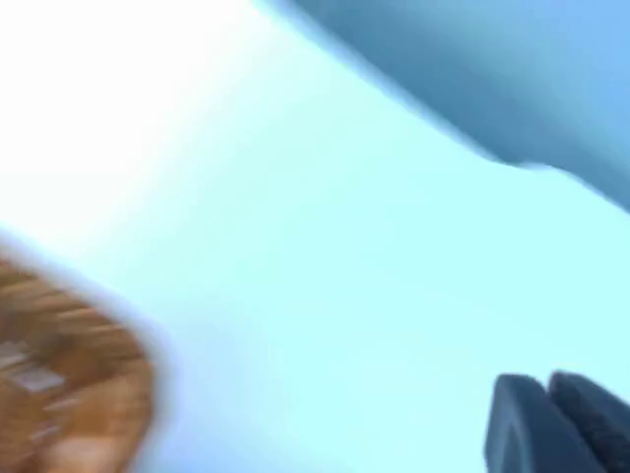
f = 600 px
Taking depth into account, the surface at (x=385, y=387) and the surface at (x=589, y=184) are 25 centimeters apart.
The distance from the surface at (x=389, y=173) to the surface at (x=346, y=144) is 4 centimeters.
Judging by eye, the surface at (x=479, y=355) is 45 centimeters from the camera.
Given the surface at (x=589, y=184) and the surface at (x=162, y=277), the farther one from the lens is the surface at (x=589, y=184).
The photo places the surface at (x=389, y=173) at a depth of 47 centimeters.
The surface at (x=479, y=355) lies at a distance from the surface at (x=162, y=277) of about 24 centimeters.
